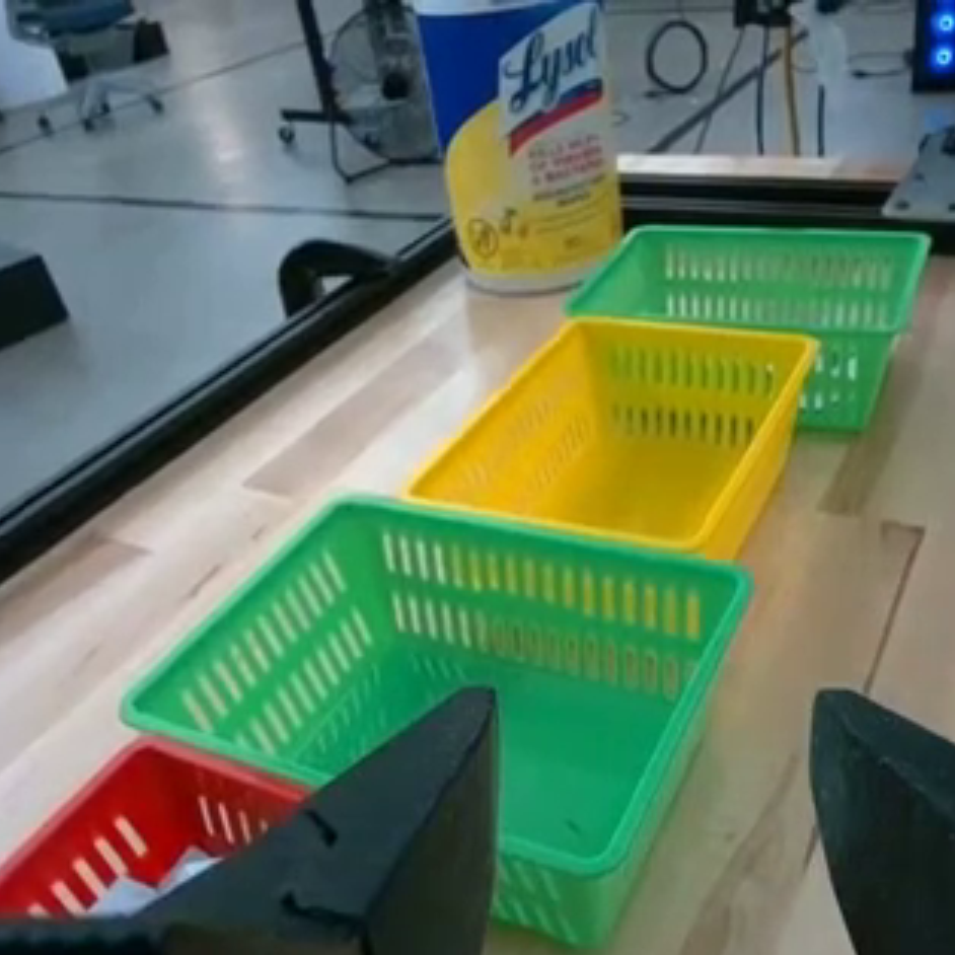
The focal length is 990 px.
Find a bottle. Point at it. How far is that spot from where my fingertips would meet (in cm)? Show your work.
Where the fingertips would meet: at (660, 728), depth ≈ 11.0 cm
Bottle: at (515, 50), depth ≈ 52.9 cm
Ahead = object depth − fingertip depth = 52.9 − 11.0 = 41.9 cm
Right of the fingertips ≈ -3.9 cm
Down from the fingertips ≈ -29.2 cm
Total distance = √(ahead² + right² + down²) = √(41.9² + (-3.9)² + (-29.2)²) = 51.2 cm
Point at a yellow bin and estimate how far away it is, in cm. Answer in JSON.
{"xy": [625, 445], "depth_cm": 45.2}
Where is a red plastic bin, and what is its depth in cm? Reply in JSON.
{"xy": [171, 801], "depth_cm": 26.3}
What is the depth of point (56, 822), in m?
0.242
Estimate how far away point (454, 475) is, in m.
0.364
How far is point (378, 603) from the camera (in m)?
0.355
